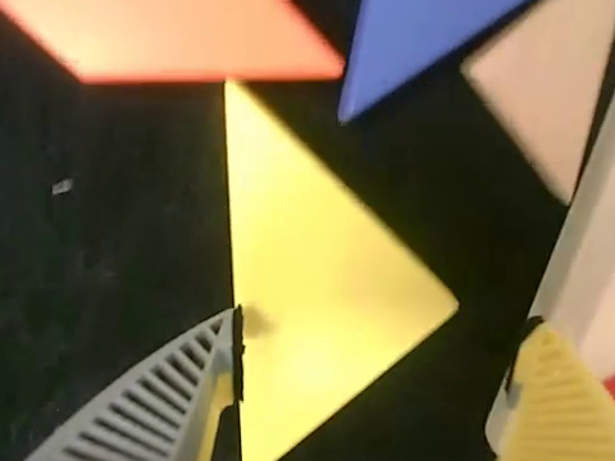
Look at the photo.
distance between the yellow triangle at 310,310 and the orange parallelogram at 132,3 (inches): 2.7
spatial distance the pale tan triangle at 552,81 to the surface at 313,149 (inches): 1.8
the surface at 260,10 ↔ the surface at 332,277 distance (inches): 2.1
the yellow triangle at 310,310 depth (from camera) (inches): 4.9
direct distance the surface at 534,452–the surface at 8,112 (inches): 4.4
the pale tan triangle at 552,81 vs the surface at 534,452 farther: pale tan triangle at 552,81
the orange parallelogram at 132,3 z distance from camera (inches): 4.1
